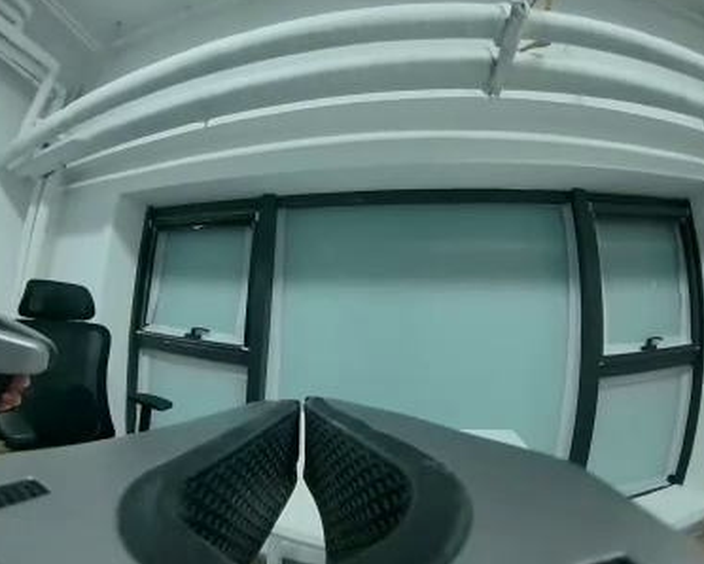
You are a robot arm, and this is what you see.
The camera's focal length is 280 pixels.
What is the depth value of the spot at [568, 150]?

1132 mm.

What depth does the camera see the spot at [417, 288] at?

1501 mm.

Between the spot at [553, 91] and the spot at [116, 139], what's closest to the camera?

The spot at [553, 91].

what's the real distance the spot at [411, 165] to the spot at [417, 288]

620 mm.

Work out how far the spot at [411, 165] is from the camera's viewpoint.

1228 mm.

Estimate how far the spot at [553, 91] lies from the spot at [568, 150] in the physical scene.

313 mm.

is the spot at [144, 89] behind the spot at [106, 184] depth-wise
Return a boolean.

False

